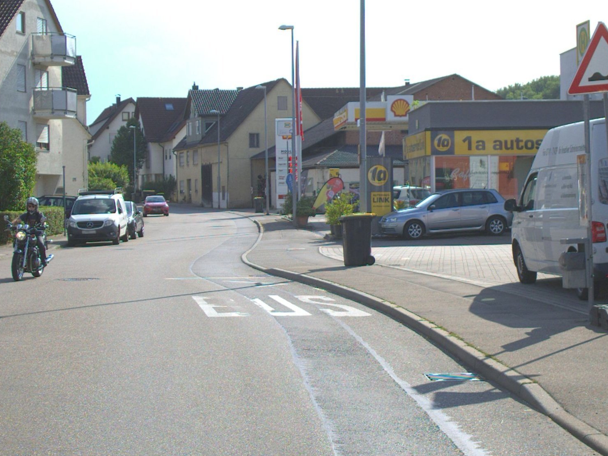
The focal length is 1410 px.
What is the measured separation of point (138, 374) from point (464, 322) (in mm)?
5350

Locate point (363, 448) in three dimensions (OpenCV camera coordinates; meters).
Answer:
(0.38, 1.38, 8.85)

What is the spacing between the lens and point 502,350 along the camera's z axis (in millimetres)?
13538

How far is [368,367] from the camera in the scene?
13.1 meters

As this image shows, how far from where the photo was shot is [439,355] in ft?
47.3

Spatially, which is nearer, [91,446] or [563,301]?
[91,446]

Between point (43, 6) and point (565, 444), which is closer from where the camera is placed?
point (565, 444)

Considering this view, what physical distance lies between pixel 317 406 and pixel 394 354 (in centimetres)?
391

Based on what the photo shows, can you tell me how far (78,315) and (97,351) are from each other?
4473mm

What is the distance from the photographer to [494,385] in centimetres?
1197

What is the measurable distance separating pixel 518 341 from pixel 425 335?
205 cm

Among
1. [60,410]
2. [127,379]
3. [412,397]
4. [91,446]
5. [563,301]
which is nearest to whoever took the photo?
[91,446]

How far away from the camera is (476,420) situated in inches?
397

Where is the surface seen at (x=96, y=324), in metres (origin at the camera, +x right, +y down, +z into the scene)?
(-2.57, 1.18, 17.36)

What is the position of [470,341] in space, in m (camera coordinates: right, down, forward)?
(1.72, 1.16, 14.54)

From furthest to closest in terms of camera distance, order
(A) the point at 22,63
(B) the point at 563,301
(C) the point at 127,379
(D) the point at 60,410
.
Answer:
(A) the point at 22,63
(B) the point at 563,301
(C) the point at 127,379
(D) the point at 60,410

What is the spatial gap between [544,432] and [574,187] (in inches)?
423

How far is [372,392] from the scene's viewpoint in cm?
1144

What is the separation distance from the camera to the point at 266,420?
9843 mm

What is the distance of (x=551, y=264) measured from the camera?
21432mm

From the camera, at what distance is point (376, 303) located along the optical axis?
21010mm

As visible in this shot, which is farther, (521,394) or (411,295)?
(411,295)

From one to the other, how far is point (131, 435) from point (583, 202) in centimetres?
1141
